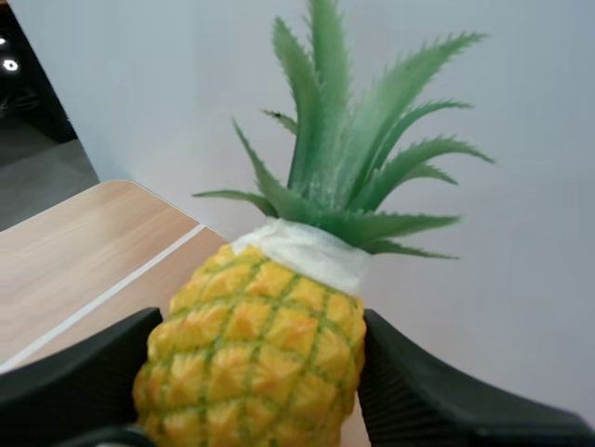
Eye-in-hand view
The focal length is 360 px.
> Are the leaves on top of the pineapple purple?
No, the leaves on top are green.
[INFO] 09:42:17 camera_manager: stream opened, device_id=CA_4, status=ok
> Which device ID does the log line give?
The device ID in the log line is CA_4.
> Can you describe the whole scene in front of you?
A toy-like yellow pineapple with spiky green leaves is held between two dark gripper fingers. Behind it are a wood-look surface with a pale stripe and a plain light grey panel. A dark area with a small bright light shows at the upper left.
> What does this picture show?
It shows an artificial-looking pineapple between the dark fingers of a gripper, with a wooden surface and a pale panel behind it.
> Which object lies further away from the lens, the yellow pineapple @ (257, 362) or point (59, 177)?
Point (59, 177)
